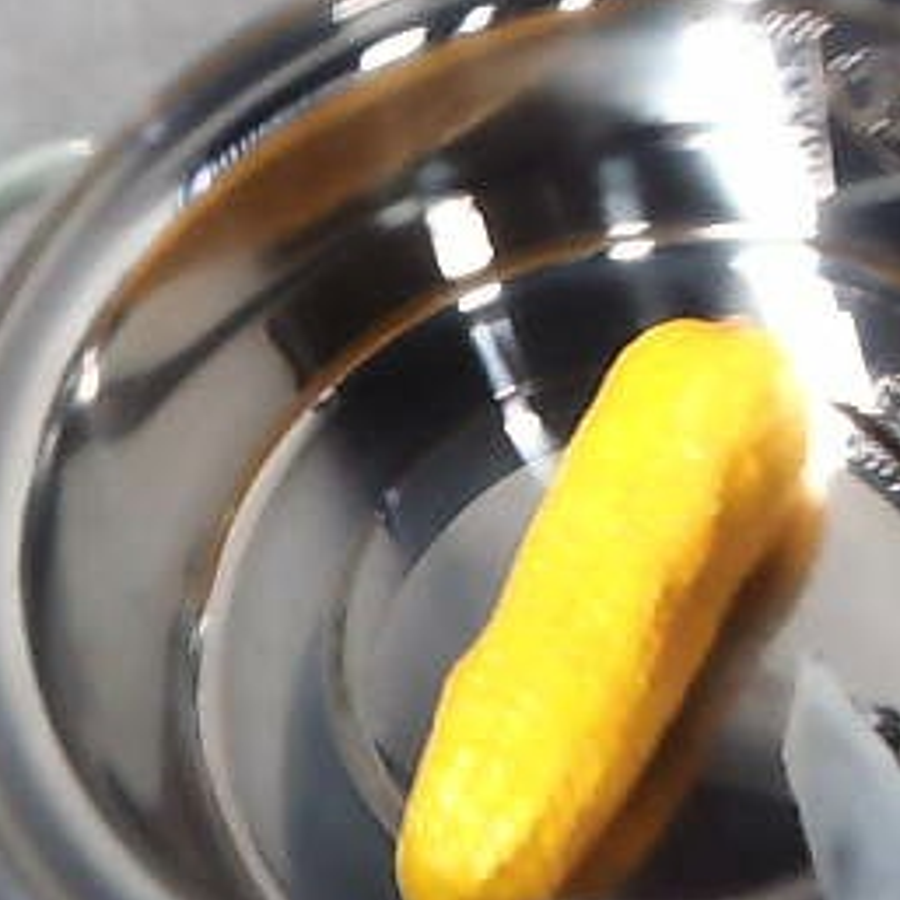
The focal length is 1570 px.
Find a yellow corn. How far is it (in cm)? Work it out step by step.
Location: (604, 621)
Edge pixels: (507, 583), (697, 687)
Size in pixels = sqrt((697 - 507)**2 + (687 - 583)**2) = 217 px
Real size ~ 4.0 cm
Depth = focal length * real size / size in pixels = 1570 * 4.0 / 217 = 28.9 cm
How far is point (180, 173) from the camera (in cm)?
33.1
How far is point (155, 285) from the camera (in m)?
0.33
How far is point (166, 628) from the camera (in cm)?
33.9
